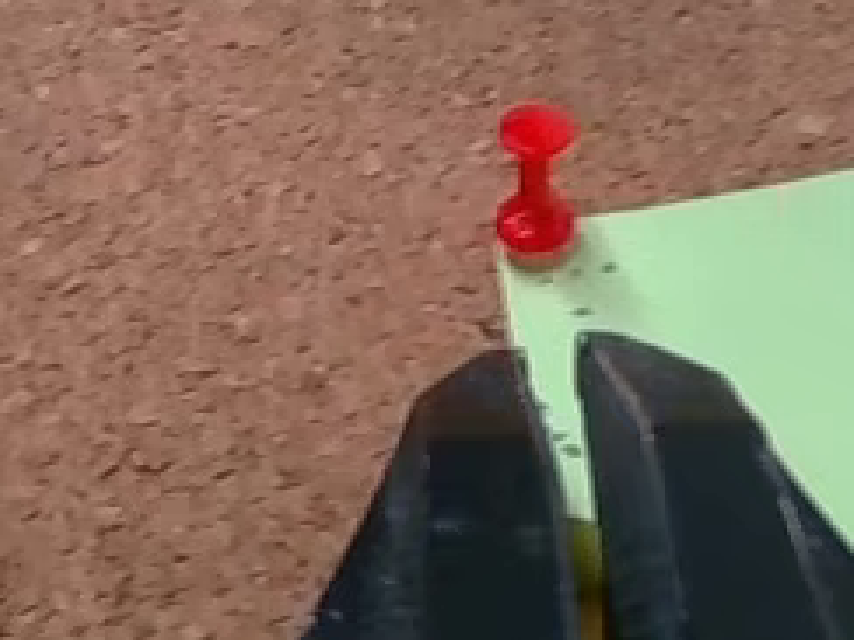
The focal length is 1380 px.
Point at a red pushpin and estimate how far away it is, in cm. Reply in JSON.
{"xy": [537, 131], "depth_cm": 12.3}
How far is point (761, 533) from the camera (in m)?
0.075
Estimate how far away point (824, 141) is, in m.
0.139
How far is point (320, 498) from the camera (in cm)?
11.4
